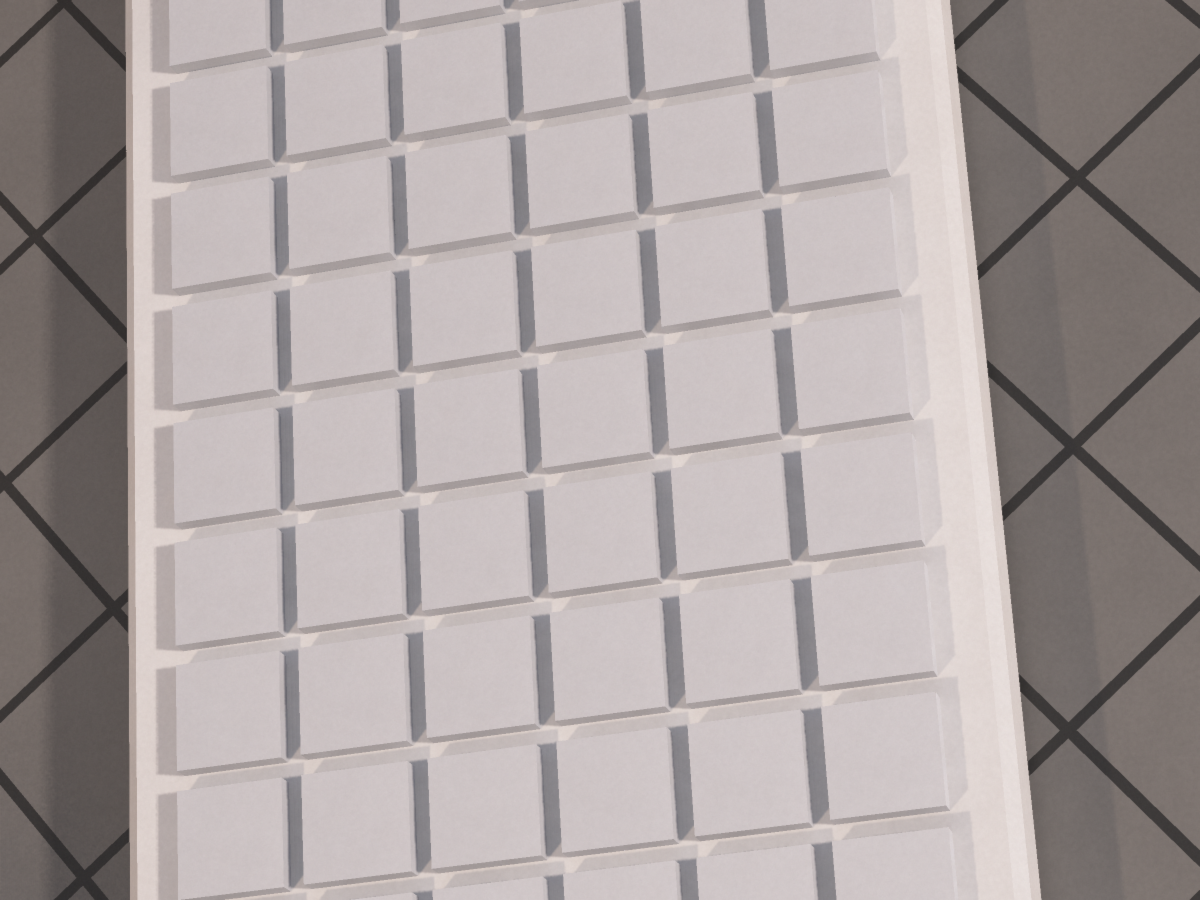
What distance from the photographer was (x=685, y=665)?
47.9 centimetres

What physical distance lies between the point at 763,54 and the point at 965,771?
0.115m

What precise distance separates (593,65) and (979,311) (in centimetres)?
7.0

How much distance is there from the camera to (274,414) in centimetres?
51.1

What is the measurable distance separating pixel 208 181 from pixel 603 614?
10.0 cm

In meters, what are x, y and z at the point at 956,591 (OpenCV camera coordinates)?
(0.049, 0.020, 0.475)

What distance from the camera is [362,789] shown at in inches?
19.15

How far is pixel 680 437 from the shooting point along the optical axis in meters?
0.491

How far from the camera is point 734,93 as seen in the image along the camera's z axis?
20.11 inches

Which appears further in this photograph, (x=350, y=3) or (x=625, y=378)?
(x=350, y=3)

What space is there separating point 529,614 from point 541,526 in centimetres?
1.3

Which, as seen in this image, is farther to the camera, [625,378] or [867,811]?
[625,378]

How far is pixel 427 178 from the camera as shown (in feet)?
1.695

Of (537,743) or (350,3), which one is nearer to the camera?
(537,743)

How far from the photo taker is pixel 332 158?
526mm

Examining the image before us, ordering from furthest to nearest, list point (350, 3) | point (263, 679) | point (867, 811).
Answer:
1. point (350, 3)
2. point (263, 679)
3. point (867, 811)

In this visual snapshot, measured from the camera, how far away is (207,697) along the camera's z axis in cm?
49.8

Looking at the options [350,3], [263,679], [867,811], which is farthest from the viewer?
[350,3]

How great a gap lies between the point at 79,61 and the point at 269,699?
0.411ft

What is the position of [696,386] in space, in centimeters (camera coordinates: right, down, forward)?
(1.4, -0.9, 49.3)

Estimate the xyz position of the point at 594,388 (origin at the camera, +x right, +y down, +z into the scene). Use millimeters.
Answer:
(-1, -9, 498)

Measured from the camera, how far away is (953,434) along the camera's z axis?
1.585 feet

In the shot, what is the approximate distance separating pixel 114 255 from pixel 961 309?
5.58 inches
